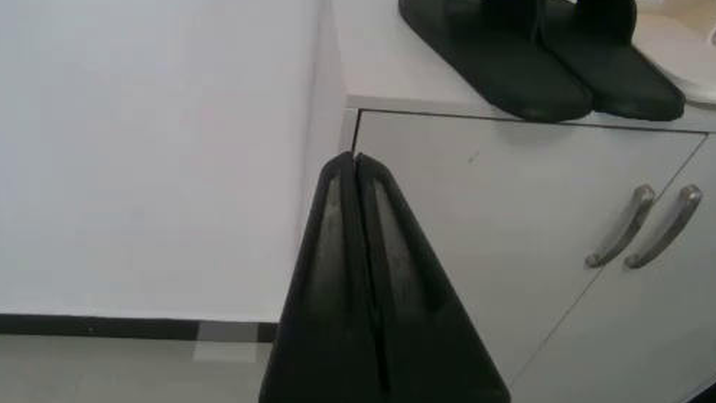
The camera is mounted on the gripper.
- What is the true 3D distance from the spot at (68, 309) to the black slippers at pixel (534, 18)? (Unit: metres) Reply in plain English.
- It comes to 0.922 m.
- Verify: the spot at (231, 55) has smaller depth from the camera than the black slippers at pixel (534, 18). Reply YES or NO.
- NO
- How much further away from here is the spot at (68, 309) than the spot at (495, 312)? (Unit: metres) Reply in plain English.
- Just about 0.370 m.
